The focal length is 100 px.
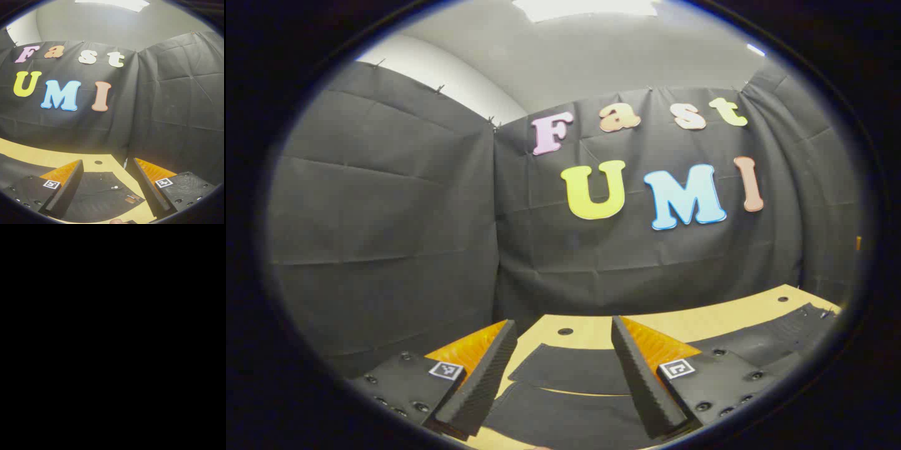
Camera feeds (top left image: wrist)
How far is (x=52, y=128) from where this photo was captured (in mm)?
722

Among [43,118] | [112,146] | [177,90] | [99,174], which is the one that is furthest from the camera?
[112,146]

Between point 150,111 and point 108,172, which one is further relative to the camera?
point 150,111

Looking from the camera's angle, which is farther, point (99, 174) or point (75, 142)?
point (75, 142)

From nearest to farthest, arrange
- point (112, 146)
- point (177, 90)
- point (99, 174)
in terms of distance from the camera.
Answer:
point (99, 174) → point (177, 90) → point (112, 146)

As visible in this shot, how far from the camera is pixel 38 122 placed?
0.684 meters

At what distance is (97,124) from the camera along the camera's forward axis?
0.876 metres

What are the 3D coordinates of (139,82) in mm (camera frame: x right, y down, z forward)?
(282, -352, 971)

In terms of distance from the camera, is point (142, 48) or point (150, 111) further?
point (142, 48)

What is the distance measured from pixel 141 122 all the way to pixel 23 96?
1126 mm

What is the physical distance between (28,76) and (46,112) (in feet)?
1.655

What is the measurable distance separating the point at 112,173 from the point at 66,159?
1.059 feet

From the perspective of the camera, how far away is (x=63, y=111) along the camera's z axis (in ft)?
2.486

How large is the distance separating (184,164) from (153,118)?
44.2cm

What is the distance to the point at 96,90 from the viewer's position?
87.1 centimetres

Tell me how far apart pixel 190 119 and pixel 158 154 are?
1.108 feet

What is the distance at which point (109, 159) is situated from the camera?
63.9 cm

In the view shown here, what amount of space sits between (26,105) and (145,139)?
108.7cm

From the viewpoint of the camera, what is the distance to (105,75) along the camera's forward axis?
3.011ft

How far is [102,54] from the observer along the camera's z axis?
0.929 meters

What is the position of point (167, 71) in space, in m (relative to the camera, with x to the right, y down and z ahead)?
(0.443, -0.363, 0.648)

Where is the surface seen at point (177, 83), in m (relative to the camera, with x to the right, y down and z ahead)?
(0.456, -0.223, 0.554)

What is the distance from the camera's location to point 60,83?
2.519 ft
